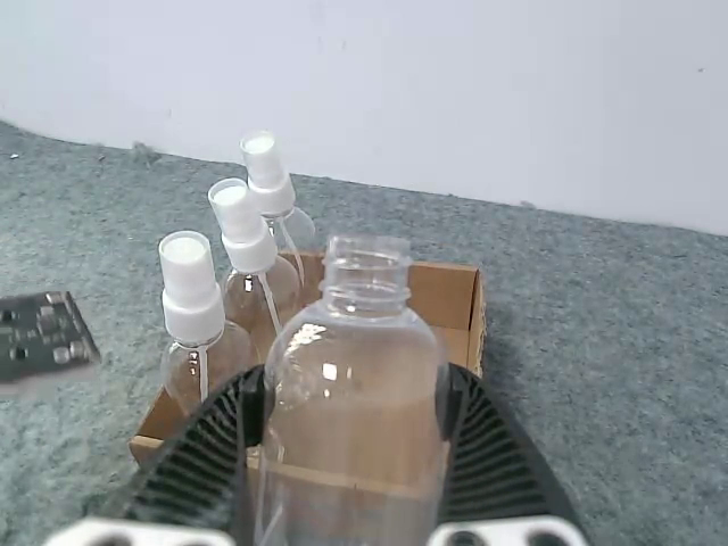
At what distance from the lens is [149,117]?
0.549 meters

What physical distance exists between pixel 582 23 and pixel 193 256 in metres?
0.338

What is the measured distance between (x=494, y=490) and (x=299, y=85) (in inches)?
17.65

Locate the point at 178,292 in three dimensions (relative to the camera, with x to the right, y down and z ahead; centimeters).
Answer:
(-7.4, 0.7, 19.4)

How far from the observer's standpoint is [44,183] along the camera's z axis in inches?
20.89

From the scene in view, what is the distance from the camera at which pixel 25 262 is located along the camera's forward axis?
0.428 meters

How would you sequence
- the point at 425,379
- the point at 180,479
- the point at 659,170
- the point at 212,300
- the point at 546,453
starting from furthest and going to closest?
the point at 659,170 > the point at 546,453 > the point at 212,300 > the point at 425,379 > the point at 180,479

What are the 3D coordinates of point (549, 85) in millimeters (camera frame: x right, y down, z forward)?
(139, -150, 409)

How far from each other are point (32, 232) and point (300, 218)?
12.32 inches

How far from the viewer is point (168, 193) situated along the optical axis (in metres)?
0.508

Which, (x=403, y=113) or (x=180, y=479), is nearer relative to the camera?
(x=180, y=479)

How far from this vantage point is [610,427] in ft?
0.974

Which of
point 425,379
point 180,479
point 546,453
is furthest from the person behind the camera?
point 546,453

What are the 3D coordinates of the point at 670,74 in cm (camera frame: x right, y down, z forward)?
(21.7, -14.7, 37.9)

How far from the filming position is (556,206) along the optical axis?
0.471 metres

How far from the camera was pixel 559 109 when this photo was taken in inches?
16.45

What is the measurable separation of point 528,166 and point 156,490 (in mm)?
429

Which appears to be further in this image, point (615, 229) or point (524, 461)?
point (615, 229)

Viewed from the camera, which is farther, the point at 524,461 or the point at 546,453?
the point at 546,453

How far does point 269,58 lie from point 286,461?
0.424 metres

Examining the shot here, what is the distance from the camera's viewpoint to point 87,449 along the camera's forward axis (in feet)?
0.956

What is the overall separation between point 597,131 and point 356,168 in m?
0.220

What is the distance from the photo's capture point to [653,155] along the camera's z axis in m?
0.418
